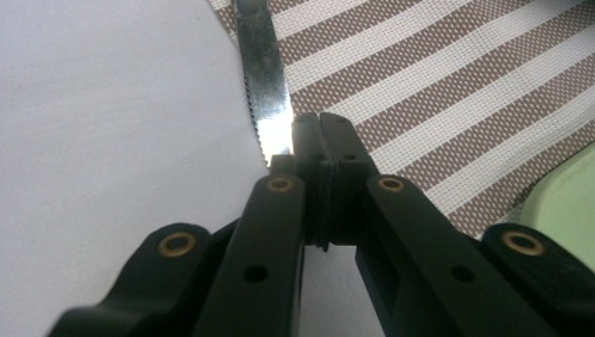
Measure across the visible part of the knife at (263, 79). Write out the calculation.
Actual size ≈ 1.4 cm
Edges: (246, 83), (282, 76)
Size in pixels = √((282 - 246)² + (83 - 76)²) = 37 px
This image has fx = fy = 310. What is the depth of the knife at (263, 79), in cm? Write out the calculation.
Distance = focal length · actual size / size in pixels = 310 · 1.4 / 37 = 11.7 cm
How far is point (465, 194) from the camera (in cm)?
11.3
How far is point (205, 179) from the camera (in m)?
0.106
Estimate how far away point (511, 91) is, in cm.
12.5
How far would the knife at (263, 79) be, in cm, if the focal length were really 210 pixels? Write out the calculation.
Distance = focal length · actual size / size in pixels = 210 · 1.4 / 37 = 7.9 cm
